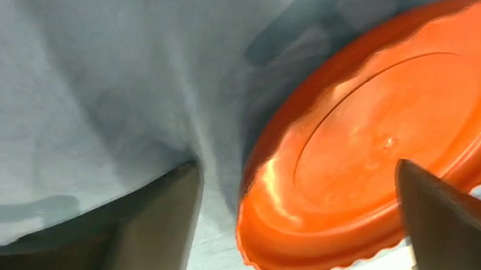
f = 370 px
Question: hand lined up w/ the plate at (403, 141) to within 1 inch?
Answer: nope

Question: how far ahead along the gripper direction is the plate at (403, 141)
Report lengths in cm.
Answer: Still 3.3 centimeters.

